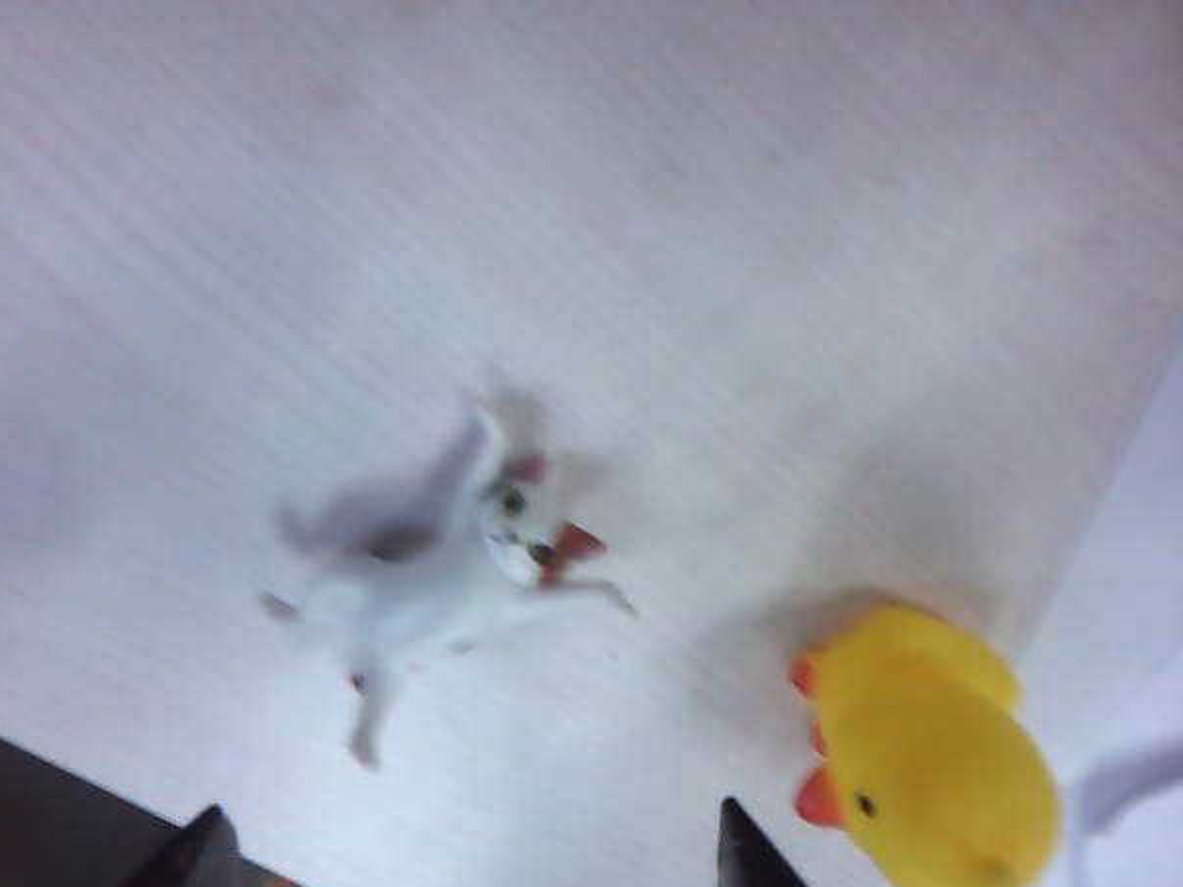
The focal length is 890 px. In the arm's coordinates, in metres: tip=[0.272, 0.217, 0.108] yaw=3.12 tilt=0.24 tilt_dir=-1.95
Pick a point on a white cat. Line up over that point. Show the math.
White cat: pixel (488, 572)
Spot straight below the gripper: (493, 535)
Gap right in the picture ≈ -0.002 m
Gap up in the picture ≈ -0.008 m
Picture right, in the arm's axes = (cos(yaw), sin(yaw)) = (cos(3.12), sin(3.12)) = (-1.000, 0.022)
Picture up, in the arm's axes = (-sin(yaw), cos(yaw)) = (-0.022, -1.000)
Move = gap right · picture right + gap up · picture up = -0.002 · (-1.000, 0.022) + (-0.008) · (-0.022, -1.000) = (0.002, 0.008) m
Target = tip + move = (0.272, 0.217) + (0.002, 0.008) = (0.274, 0.225) m
Distance to move = √(0.002² + 0.008²) = 0.008 m
Lined up to begin with (within 0.02 m)? 0.008 < 0.02, so yes
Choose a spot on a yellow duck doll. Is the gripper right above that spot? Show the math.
Yellow duck doll: pixel (933, 778)
Spot straight below the gripper: (493, 535)
Gap right in the picture ≈ 0.071 m
Gap up in the picture ≈ -0.026 m
Picture right, in the arm's axes = (cos(yaw), sin(yaw)) = (cos(3.12), sin(3.12)) = (-1.000, 0.022)
Picture up, in the arm's axes = (-sin(yaw), cos(yaw)) = (-0.022, -1.000)
Move = gap right · picture right + gap up · picture up = 0.071 · (-1.000, 0.022) + (-0.026) · (-0.022, -1.000) = (-0.070, 0.028) m
Target = tip + move = (0.272, 0.217) + (-0.070, 0.028) = (0.202, 0.245) m
Distance to move = √((-0.070)² + 0.028²) = 0.075 m
Lined up (within 0.02 m)? 0.075 ≥ 0.02, so no
